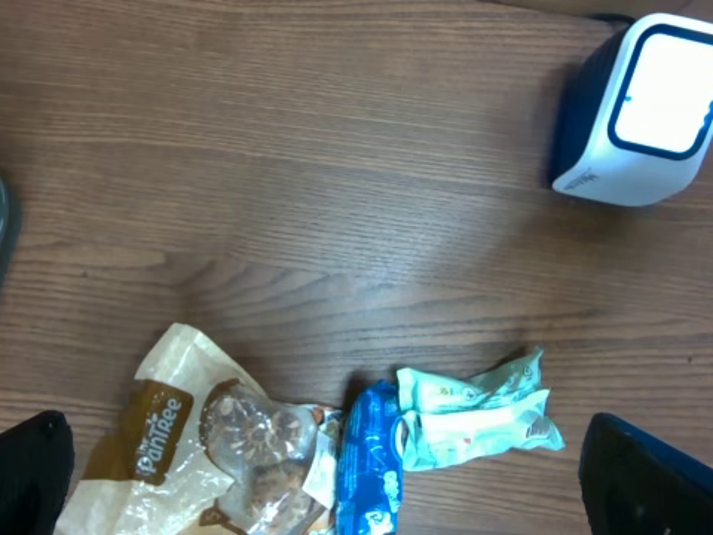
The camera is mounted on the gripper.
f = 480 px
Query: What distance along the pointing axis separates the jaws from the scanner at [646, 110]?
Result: Looks like 28.8 centimetres.
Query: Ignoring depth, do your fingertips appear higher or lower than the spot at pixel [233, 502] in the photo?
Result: The fingertips are higher in the photo.
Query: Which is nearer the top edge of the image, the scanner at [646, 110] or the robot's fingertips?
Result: The scanner at [646, 110] is closer to the top edge than the robot's fingertips.
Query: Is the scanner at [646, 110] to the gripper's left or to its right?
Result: I'd say right.
